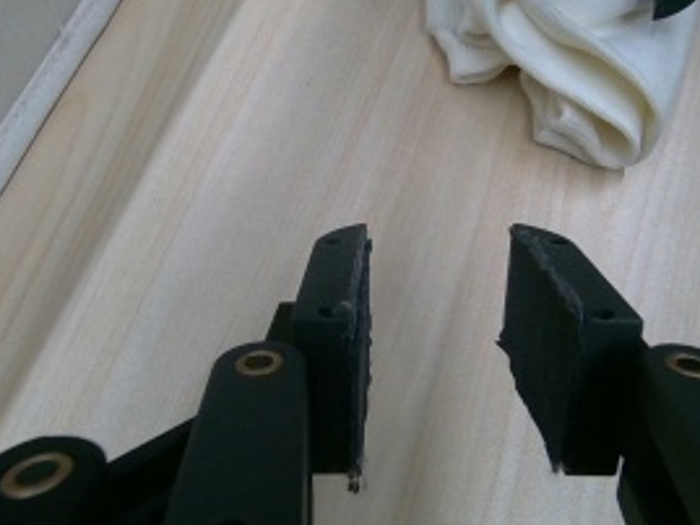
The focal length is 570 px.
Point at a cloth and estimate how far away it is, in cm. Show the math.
Position in the image: (565, 40)
Edges: (438, 45), (688, 45)
Apparent size = 688 - 438 = 250 px
Actual size ≈ 7.6 cm
Depth = focal length · actual size / apparent size = 570 · 7.6 / 250 = 17.3 cm
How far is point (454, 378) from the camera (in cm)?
15.5
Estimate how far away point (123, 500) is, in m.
0.062
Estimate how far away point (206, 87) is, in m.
0.181
